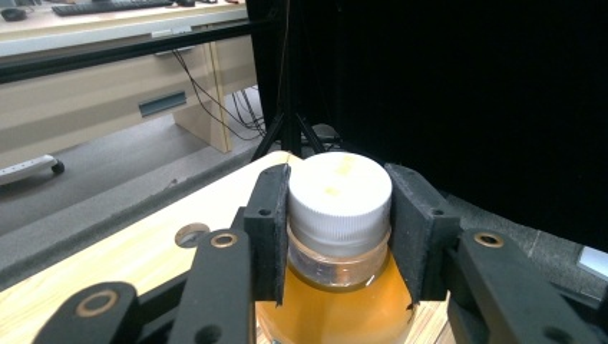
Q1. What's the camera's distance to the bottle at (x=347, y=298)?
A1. About 8.4 centimeters.

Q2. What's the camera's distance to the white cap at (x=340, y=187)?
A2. About 8.8 centimeters.

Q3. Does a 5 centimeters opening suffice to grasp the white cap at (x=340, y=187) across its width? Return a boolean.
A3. True

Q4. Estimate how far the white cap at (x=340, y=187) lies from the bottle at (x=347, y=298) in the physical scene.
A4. Around 3.0 centimeters, point to point.

